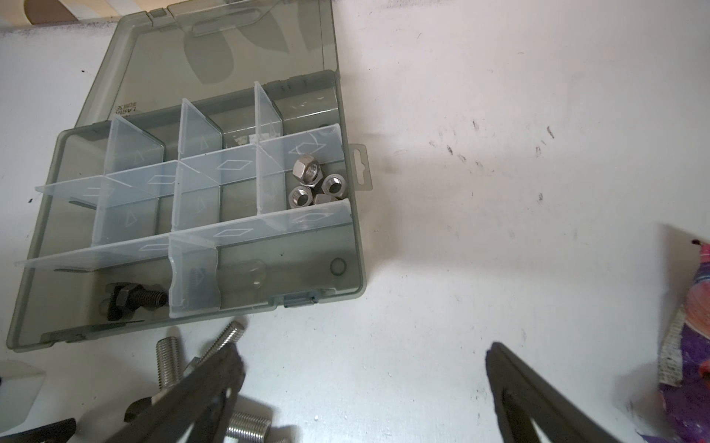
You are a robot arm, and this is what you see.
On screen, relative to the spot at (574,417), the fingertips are higher.
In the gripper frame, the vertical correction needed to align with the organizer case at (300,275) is 61 millimetres down.
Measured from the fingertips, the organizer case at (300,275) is 150 millimetres away.
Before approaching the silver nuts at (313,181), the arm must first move 47 millimetres to the left and 9 millimetres up.
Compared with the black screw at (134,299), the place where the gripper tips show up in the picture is lower.
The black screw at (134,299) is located 258 millimetres from the end effector's fingertips.
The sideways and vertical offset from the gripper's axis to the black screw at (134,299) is 216 millimetres to the left and 82 millimetres down.
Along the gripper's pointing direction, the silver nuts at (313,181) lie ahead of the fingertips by 173 millimetres.
